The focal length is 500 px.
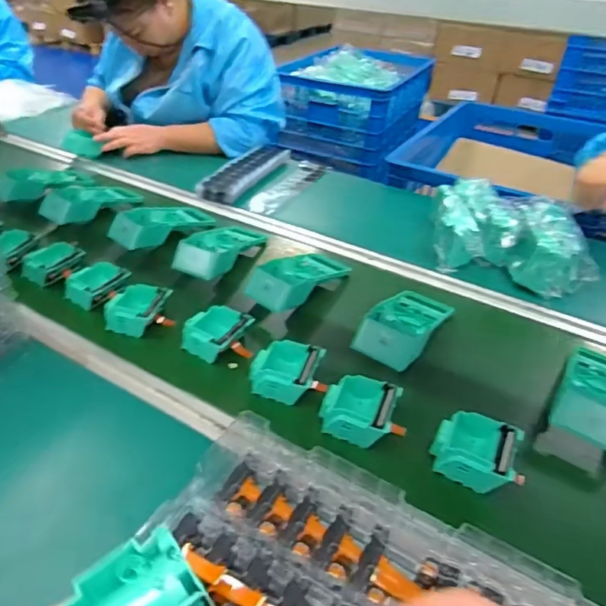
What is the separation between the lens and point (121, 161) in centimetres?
120.5

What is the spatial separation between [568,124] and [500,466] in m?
1.561

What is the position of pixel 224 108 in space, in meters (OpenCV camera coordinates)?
(-0.200, -0.496, 1.261)

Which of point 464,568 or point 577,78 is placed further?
point 577,78

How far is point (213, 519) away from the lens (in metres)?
0.415

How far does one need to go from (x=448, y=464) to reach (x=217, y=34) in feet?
3.774

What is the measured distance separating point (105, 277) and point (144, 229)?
0.451ft

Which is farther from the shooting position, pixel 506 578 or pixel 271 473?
pixel 271 473

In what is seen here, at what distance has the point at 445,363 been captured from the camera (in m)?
0.723

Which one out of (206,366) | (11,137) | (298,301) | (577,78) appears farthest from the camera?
(577,78)

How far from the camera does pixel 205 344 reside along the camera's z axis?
2.182 feet

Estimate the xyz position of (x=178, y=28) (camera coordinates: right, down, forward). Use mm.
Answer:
(-311, -686, 1231)

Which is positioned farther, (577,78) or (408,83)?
(408,83)

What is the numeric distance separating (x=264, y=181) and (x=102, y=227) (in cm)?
36.9

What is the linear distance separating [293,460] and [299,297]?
347mm

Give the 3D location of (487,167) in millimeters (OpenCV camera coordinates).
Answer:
(594, -439, 1638)

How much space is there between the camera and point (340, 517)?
443 millimetres

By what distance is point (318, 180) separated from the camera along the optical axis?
3.882 feet

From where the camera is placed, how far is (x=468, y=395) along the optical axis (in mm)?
684

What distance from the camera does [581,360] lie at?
71.1cm

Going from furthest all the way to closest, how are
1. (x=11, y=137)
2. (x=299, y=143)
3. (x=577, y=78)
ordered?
(x=299, y=143), (x=577, y=78), (x=11, y=137)

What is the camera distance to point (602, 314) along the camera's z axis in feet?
3.254

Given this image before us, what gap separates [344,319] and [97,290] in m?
0.373
